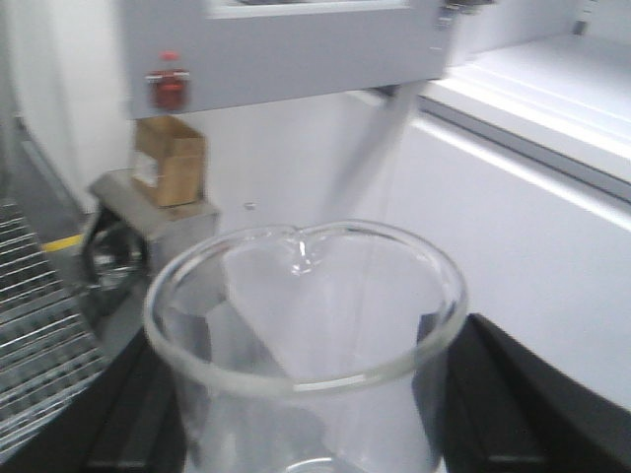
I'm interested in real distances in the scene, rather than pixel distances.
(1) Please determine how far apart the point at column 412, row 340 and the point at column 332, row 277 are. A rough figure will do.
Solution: 3 centimeters
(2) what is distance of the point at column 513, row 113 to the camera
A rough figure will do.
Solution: 58 centimeters
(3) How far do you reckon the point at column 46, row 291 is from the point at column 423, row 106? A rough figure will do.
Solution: 106 centimeters
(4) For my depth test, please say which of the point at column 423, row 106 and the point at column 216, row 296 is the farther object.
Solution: The point at column 423, row 106
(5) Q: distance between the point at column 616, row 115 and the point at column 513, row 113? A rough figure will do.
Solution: 13 centimeters
